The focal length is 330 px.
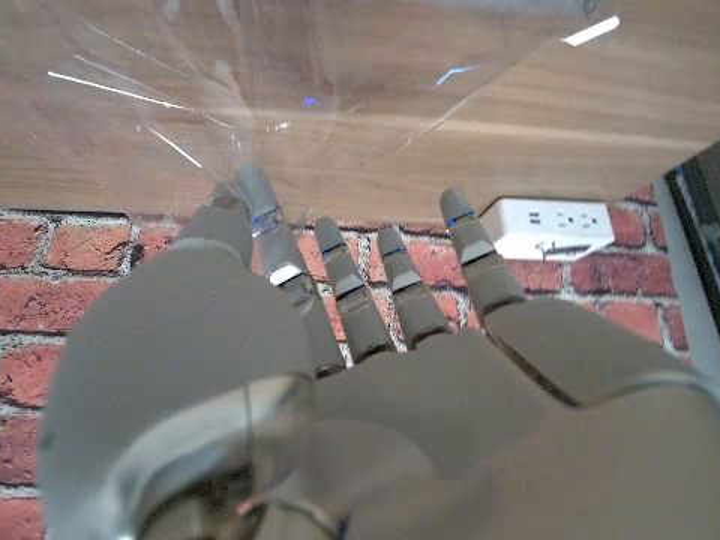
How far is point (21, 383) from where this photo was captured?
0.33 metres

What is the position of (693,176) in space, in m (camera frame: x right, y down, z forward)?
(1.349, -0.347, 1.450)

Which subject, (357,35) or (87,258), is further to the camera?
(87,258)

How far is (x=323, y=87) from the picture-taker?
238mm

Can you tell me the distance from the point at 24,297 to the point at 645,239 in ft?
2.73

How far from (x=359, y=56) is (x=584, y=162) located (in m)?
0.26

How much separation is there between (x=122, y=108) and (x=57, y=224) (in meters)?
0.26

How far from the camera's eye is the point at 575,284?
491mm

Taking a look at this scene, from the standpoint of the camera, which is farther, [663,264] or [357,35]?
[663,264]

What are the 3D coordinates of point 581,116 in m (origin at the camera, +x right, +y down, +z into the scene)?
(0.185, -0.118, 0.296)

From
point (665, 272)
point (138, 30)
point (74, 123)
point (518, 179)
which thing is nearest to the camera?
point (138, 30)

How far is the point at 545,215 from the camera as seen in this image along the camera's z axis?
40.5 centimetres

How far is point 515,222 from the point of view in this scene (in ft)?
1.30

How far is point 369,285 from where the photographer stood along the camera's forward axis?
0.44m

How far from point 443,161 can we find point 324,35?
0.551 feet

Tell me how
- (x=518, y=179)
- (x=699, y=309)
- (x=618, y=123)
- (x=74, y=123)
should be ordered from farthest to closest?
(x=699, y=309), (x=518, y=179), (x=618, y=123), (x=74, y=123)

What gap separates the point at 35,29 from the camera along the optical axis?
196 mm

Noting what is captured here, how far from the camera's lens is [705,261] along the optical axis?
1.37m

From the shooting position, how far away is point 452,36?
224 millimetres

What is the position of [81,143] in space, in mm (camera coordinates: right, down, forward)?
(-229, -96, 264)

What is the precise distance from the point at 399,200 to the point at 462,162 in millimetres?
84

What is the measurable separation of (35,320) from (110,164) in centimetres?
20.6

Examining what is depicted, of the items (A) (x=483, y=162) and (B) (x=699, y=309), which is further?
(B) (x=699, y=309)
